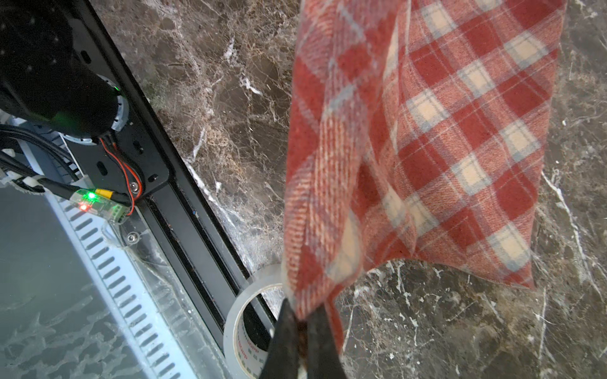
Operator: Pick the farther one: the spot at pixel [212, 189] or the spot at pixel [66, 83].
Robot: the spot at pixel [212, 189]
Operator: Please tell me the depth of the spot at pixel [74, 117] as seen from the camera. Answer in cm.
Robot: approx. 18.3 centimetres
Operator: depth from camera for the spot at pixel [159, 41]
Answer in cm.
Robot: approx. 25.3 centimetres
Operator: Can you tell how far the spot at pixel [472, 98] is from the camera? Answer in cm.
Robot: approx. 26.8 centimetres
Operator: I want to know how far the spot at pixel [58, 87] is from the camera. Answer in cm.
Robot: approx. 15.1 centimetres
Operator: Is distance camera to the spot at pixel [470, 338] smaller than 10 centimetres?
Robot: no
